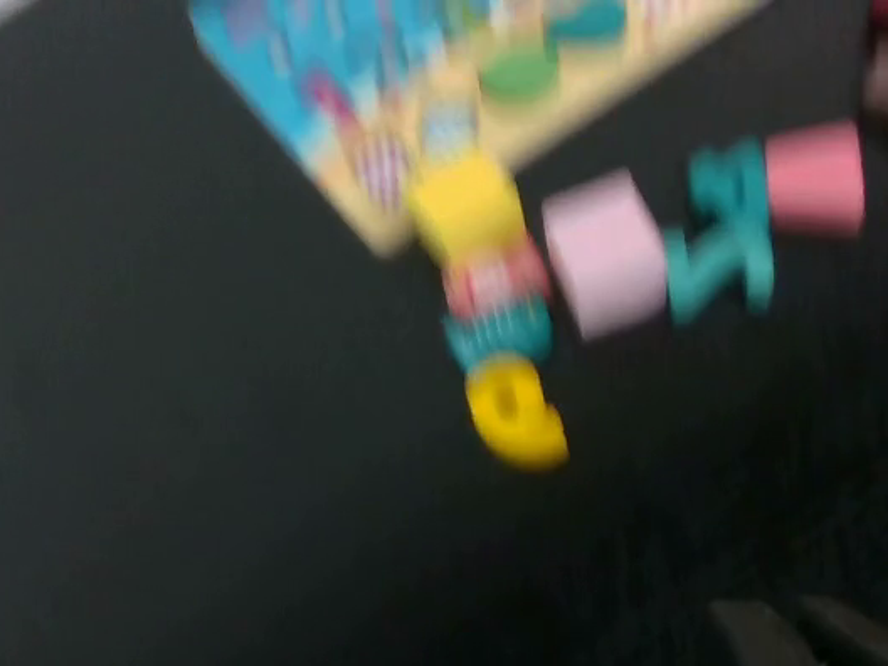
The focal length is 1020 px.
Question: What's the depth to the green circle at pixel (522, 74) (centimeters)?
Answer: Close to 40.9 cm.

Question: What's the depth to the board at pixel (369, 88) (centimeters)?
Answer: Close to 42.5 cm.

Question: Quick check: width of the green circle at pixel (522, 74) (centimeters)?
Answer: About 3.1 cm across.

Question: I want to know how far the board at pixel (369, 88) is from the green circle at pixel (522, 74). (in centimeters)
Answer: ~6.3 cm

